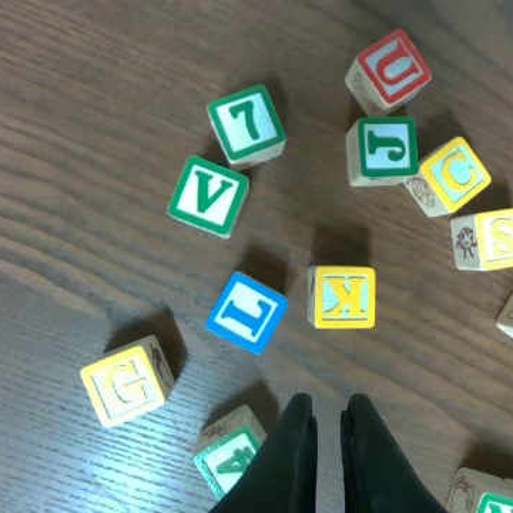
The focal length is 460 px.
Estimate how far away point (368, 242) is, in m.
0.260
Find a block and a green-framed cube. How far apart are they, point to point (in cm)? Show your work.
Block: pixel (127, 379), depth ≈ 21.1 cm
Green-framed cube: pixel (381, 141), depth ≈ 23.1 cm
Offset across the image ≈ 16.4 cm
Depth offset = 23.1 − 21.1 = 2.0 cm
Distance = √(offset across the image² + depth offset²) = √(16.4² + 2.0²) = 16.5 cm
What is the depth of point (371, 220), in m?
0.261
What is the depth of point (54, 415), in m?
0.234
